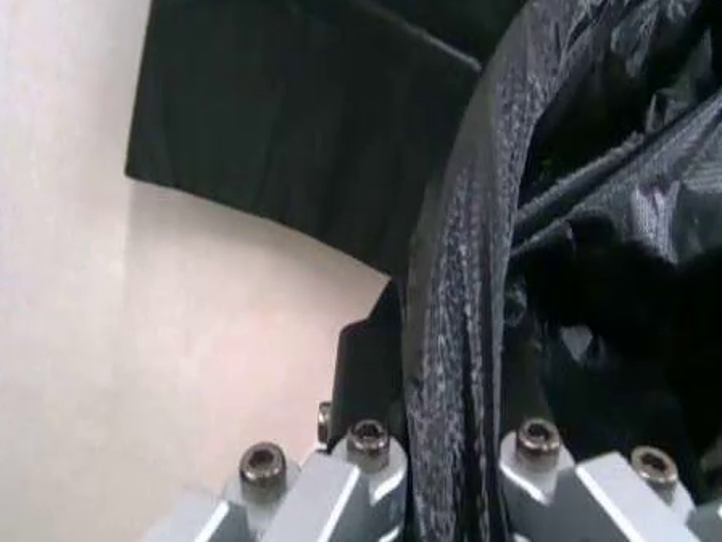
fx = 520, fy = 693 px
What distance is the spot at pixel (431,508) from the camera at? That's 0.086 metres.
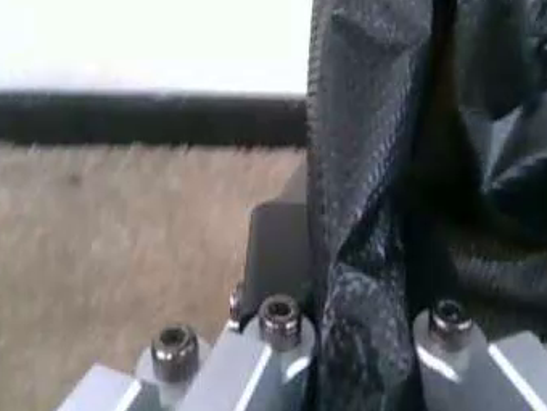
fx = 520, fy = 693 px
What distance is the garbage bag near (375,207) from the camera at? That's 0.096 metres.
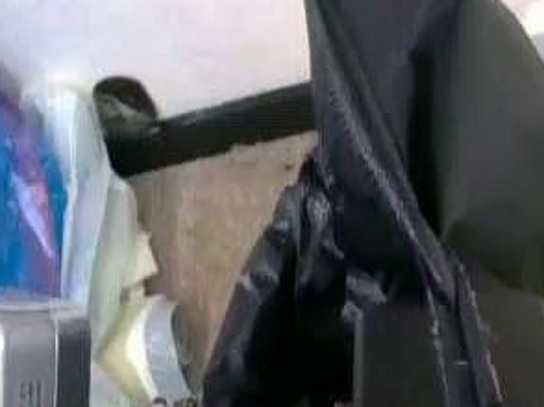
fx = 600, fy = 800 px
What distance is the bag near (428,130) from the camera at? That's 0.134 metres.
